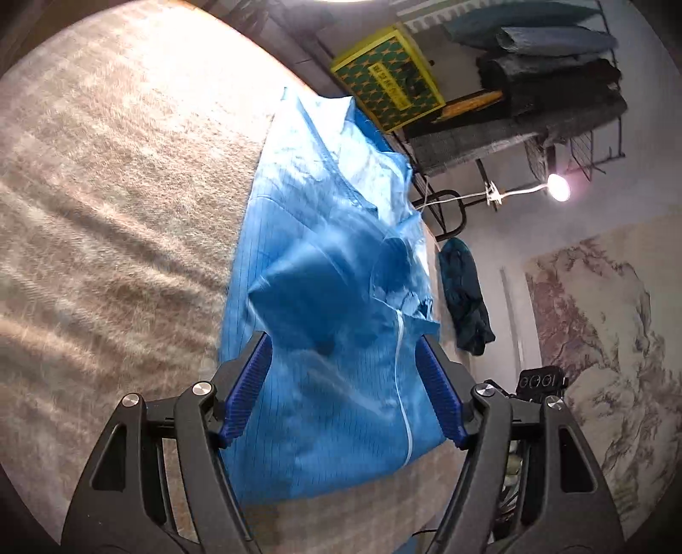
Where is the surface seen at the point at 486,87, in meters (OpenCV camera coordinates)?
(0.641, -0.805, 0.818)

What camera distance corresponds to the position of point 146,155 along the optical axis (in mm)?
135

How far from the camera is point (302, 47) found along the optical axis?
0.630m

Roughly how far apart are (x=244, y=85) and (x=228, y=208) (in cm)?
17.3

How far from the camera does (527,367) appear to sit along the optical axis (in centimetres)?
104.1

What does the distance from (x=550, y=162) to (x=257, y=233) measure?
1.290m

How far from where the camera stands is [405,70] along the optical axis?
26.40 inches

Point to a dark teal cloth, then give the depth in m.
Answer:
(464, 293), 0.572 m

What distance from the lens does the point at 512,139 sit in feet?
2.282

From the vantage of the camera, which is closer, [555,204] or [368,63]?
[368,63]

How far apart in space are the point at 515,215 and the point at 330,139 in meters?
1.659

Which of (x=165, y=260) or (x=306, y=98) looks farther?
(x=306, y=98)

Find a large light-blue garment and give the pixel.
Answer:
(323, 264)

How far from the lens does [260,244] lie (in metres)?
0.188

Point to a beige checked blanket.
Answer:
(106,212)

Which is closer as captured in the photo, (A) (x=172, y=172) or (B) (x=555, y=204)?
(A) (x=172, y=172)

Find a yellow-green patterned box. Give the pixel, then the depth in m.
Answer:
[388,81], 0.710 m

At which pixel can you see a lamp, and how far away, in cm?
(559, 187), 76.0 cm

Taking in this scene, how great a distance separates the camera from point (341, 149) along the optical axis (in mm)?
339

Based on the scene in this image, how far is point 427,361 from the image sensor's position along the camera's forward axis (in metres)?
0.102

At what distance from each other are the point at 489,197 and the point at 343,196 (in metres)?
1.054

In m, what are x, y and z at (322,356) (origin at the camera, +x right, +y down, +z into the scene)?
(-0.015, 0.069, 0.203)
